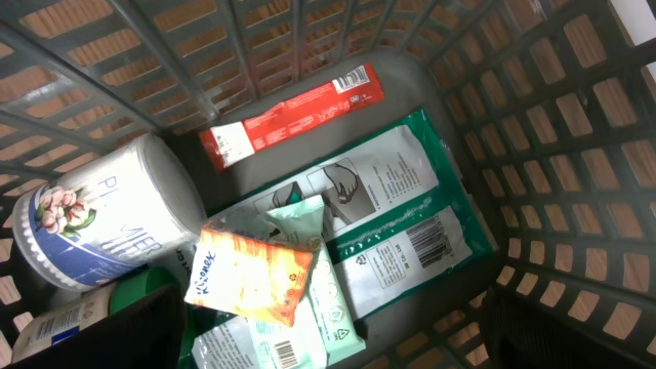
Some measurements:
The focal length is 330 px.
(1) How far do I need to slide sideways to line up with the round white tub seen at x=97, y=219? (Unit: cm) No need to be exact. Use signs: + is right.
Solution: -13
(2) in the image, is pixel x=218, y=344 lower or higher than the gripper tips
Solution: lower
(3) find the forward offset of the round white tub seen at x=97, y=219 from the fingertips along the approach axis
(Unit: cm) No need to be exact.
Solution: 9
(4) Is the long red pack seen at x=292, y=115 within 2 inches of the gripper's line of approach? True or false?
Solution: true
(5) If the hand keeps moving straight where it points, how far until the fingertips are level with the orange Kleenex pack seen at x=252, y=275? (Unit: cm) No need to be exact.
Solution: 9
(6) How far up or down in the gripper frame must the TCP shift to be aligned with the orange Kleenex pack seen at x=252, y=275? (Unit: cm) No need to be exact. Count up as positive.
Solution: -7
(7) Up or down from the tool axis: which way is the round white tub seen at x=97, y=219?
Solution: down
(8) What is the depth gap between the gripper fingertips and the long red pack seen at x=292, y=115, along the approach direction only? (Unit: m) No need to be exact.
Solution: 0.20
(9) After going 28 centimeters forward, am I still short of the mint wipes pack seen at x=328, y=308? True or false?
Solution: false
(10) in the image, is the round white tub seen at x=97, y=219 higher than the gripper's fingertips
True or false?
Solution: true
